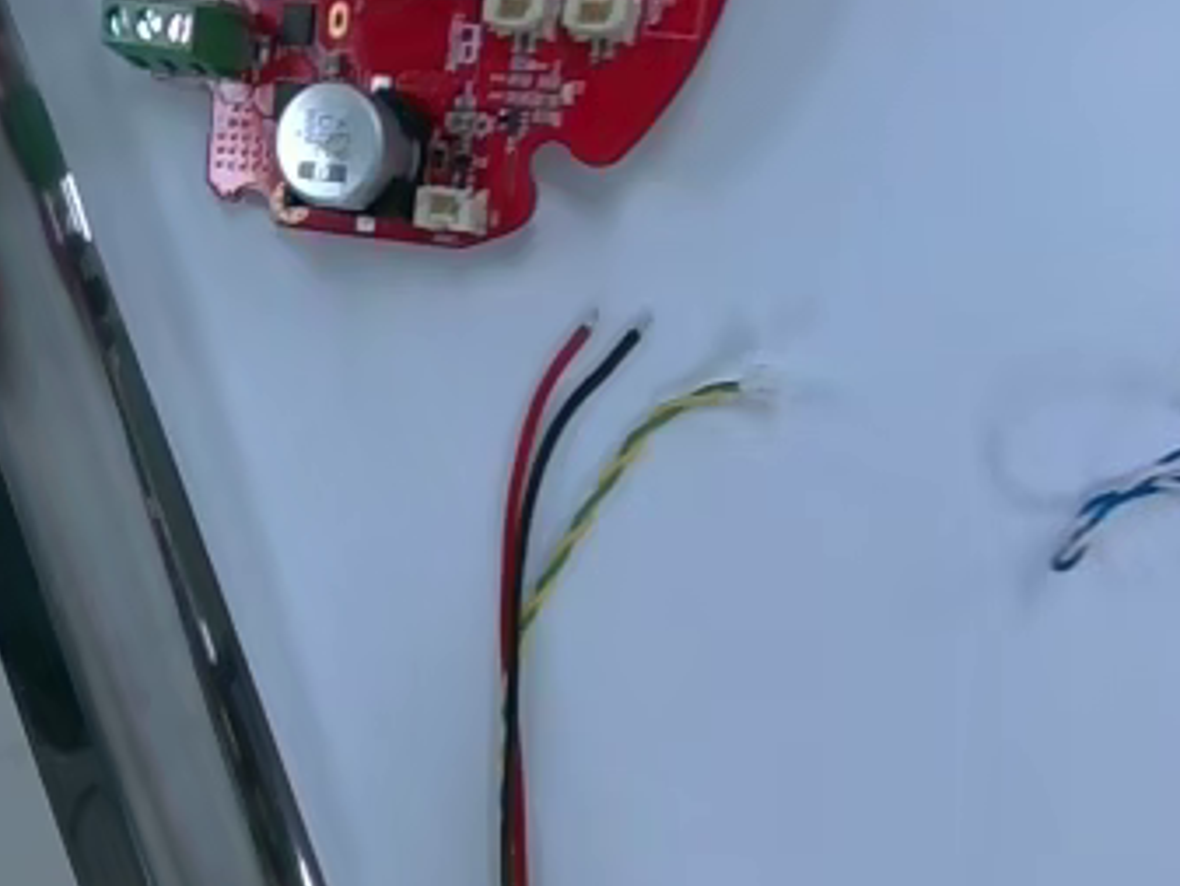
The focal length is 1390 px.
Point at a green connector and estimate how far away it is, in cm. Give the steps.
Location: (166, 36)
Opposite edges: (104, 30), (255, 43)
Apparent span = sqrt((255 - 104)^2 + (43 - 30)^2) = 152 px
Real span ≈ 2.1 cm
Distance from the camera = focal length * real span / apparent span = 1390 * 2.1 / 152 = 19.2 cm
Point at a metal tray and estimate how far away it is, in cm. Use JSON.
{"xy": [141, 712], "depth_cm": 21.4}
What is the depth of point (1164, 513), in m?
0.195
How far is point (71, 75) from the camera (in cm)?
21.0
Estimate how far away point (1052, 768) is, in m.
0.207
